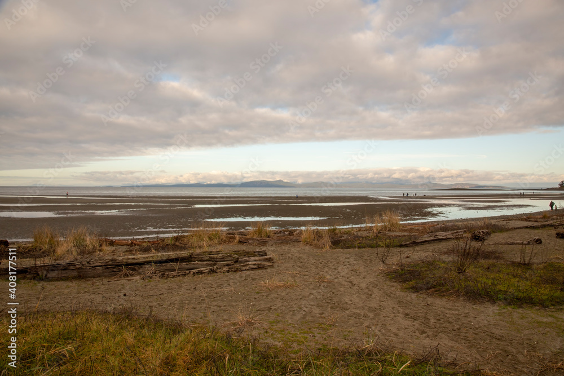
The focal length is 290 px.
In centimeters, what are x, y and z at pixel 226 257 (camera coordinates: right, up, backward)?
(-168, -212, -892)

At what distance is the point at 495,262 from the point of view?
8.16 m

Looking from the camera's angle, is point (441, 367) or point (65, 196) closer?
point (441, 367)

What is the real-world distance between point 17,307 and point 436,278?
28.7 ft

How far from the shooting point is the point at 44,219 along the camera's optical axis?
75.0 ft

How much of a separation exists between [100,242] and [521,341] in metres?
13.4

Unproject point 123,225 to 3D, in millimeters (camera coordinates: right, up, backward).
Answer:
(-11109, -2653, -20688)

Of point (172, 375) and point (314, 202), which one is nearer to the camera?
point (172, 375)

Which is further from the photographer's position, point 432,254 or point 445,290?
point 432,254

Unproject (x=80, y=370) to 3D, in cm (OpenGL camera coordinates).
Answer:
(-214, -194, -313)

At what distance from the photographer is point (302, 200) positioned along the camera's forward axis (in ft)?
157

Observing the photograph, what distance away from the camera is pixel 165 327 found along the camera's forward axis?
442 cm

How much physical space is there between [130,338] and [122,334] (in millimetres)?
412

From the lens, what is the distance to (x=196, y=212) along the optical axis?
29406 mm

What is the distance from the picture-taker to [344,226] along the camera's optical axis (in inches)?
808

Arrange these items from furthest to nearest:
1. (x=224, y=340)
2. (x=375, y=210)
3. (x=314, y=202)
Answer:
1. (x=314, y=202)
2. (x=375, y=210)
3. (x=224, y=340)

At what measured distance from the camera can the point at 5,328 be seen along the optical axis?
3816mm

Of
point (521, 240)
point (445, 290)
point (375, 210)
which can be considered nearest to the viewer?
point (445, 290)

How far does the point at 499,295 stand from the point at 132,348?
6.71 m

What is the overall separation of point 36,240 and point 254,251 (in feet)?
28.0

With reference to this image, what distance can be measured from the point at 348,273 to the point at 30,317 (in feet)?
22.3

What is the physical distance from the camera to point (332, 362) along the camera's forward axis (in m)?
3.57

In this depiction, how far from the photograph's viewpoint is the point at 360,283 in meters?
7.29
